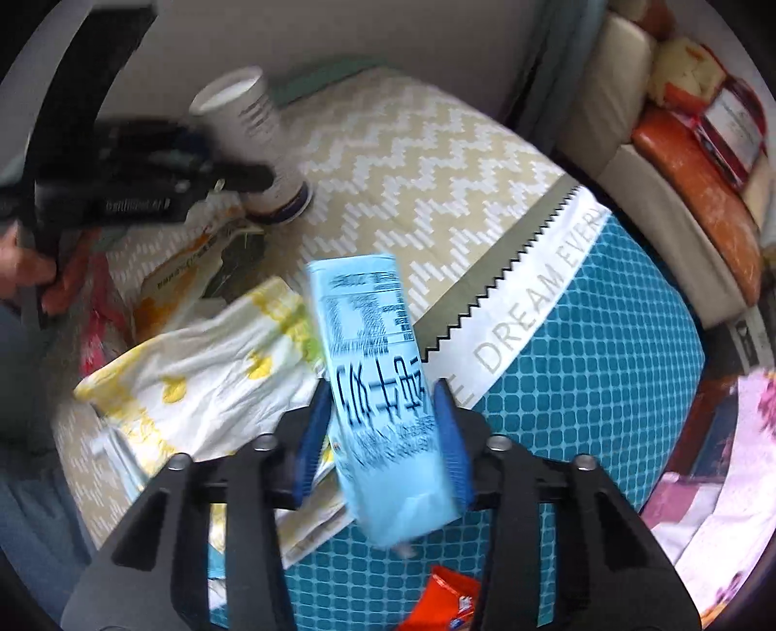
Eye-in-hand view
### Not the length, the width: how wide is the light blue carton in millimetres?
About 36 millimeters

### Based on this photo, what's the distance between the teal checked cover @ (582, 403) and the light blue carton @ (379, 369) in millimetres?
About 153 millimeters

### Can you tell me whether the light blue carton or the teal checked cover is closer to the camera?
The light blue carton

